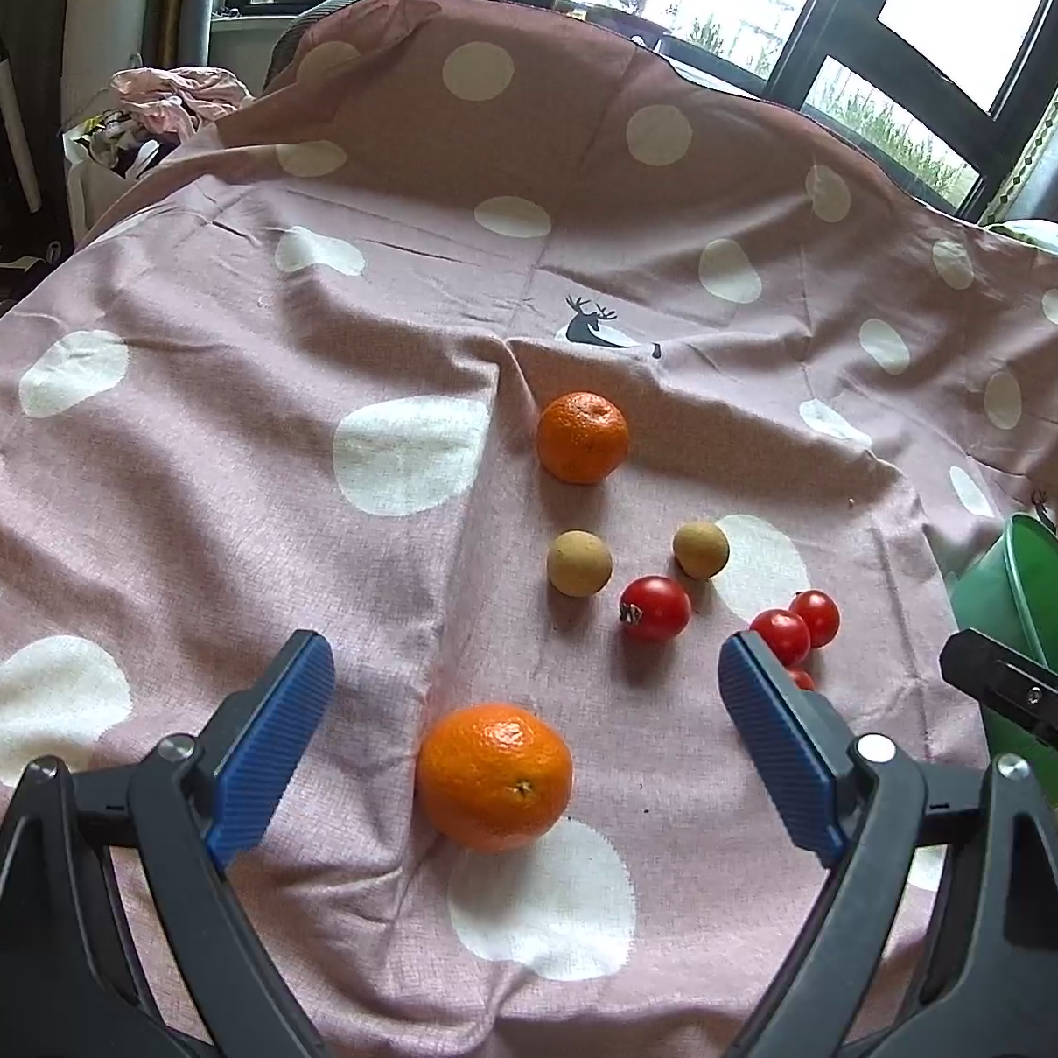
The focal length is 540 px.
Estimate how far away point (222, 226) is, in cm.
30.7
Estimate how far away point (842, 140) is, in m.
0.448
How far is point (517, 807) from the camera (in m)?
0.125
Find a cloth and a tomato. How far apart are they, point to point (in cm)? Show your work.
Cloth: at (260, 416), depth ≈ 21.6 cm
Tomato: at (654, 609), depth ≈ 20.4 cm
Offset across the image ≈ 18.7 cm
Depth offset = 21.6 − 20.4 = 1.2 cm
Total distance = √(offset across the image² + depth offset²) = √(18.7² + 1.2²) = 18.7 cm
